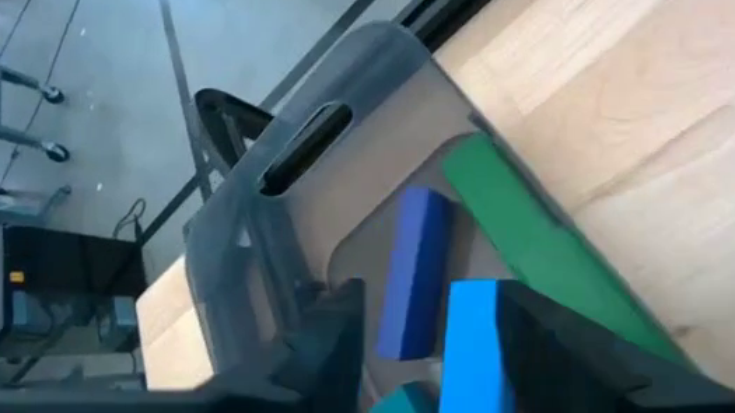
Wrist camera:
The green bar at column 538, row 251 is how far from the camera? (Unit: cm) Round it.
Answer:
around 17 centimetres
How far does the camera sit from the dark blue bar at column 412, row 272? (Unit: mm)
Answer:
around 195 millimetres
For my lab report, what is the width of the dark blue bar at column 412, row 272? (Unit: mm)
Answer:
around 26 millimetres
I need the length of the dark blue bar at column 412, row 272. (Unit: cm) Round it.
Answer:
around 8 centimetres
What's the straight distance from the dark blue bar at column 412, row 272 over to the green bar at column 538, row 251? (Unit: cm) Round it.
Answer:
around 5 centimetres
